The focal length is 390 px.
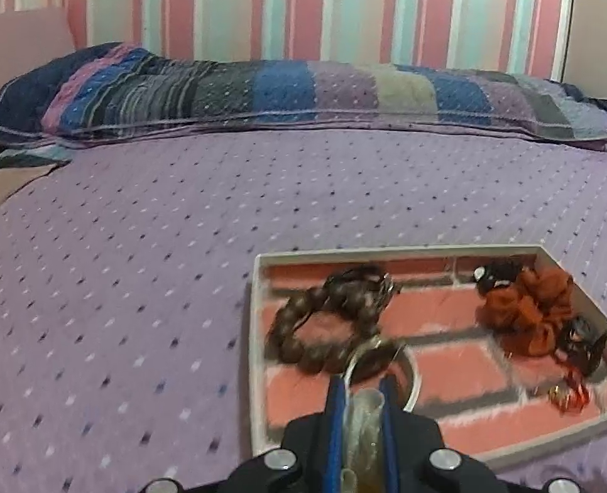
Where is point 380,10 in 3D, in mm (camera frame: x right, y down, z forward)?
(278, -985, 1364)

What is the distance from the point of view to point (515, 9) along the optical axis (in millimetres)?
1285

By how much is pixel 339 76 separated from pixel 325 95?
85mm

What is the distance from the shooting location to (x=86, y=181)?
71.2 cm

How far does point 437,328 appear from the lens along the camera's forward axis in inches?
13.19

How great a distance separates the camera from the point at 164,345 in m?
0.327

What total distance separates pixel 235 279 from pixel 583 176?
82.5cm

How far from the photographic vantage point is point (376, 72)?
40.48 inches

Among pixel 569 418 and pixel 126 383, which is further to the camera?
pixel 126 383

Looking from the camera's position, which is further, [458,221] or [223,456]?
[458,221]

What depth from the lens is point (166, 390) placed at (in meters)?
0.282

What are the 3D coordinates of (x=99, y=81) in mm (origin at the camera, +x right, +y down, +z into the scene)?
(-685, -548, 1068)

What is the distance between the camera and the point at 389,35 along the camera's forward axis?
1.416m

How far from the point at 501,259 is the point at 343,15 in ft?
4.522

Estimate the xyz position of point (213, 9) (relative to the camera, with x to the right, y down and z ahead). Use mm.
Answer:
(-408, -992, 1376)

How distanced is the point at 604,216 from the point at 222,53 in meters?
1.495

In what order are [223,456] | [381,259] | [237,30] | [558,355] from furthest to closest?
[237,30] > [381,259] > [558,355] > [223,456]

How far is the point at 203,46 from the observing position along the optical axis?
1.458 metres

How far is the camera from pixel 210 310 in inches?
14.45

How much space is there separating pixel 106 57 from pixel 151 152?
0.766m

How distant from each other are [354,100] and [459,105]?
0.294 metres

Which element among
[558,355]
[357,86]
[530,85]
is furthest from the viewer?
[530,85]

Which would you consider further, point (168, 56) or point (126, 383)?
point (168, 56)
